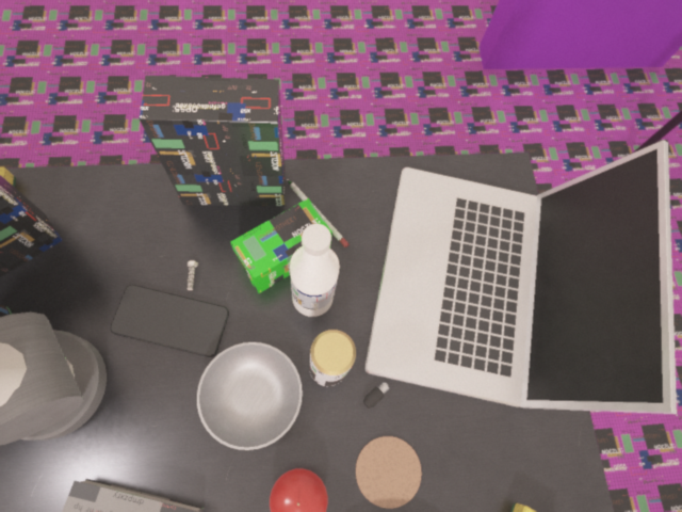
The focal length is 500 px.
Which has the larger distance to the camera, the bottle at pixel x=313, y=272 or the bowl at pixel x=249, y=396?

Farther: the bowl

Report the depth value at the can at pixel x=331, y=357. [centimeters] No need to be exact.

The camera is 57 cm from the can at pixel x=331, y=357.

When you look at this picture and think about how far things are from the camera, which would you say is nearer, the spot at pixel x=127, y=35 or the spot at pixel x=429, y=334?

That's the spot at pixel x=429, y=334.

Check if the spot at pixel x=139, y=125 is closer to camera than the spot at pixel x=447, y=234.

No

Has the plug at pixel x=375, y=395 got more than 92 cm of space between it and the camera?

No

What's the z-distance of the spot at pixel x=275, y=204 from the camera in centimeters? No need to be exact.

I'd say 77 cm.

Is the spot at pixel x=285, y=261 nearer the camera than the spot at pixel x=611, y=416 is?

Yes

